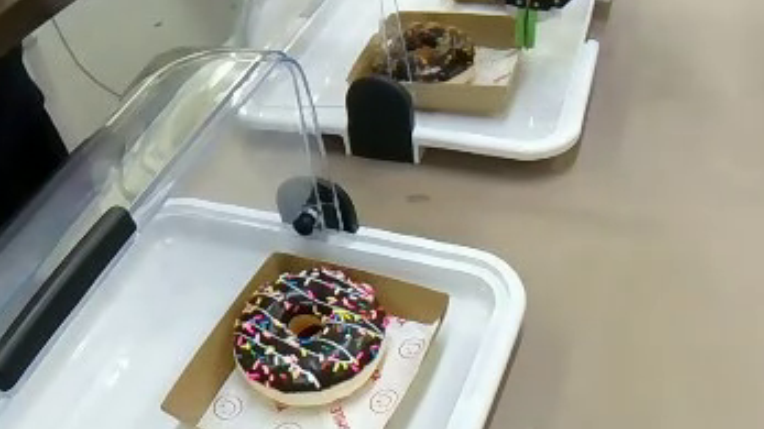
1. i need the depth for the sprinkled donut at pixel (x=309, y=333)
(Unit: cm) Roughly is fine. Format: JSON
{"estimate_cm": 48}
2. Compared to 20 cm, is the sprinkled donut at pixel (x=309, y=333) wider? Format: JSON
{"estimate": false}
